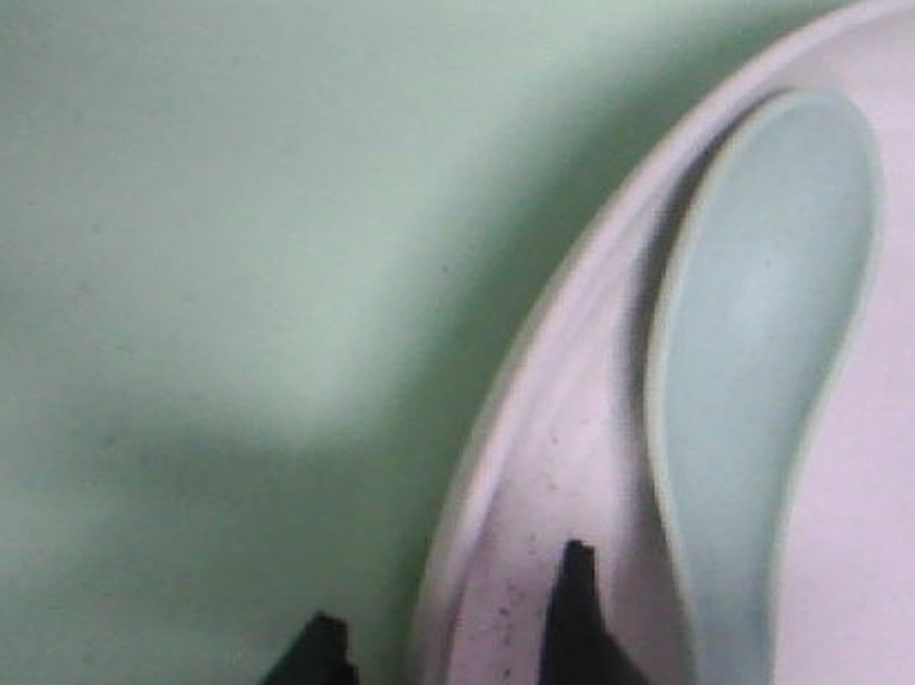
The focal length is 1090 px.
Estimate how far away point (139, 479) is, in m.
0.122
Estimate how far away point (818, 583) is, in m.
0.179
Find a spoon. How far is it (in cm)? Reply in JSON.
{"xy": [778, 234], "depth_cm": 15.0}
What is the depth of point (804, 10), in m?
0.172
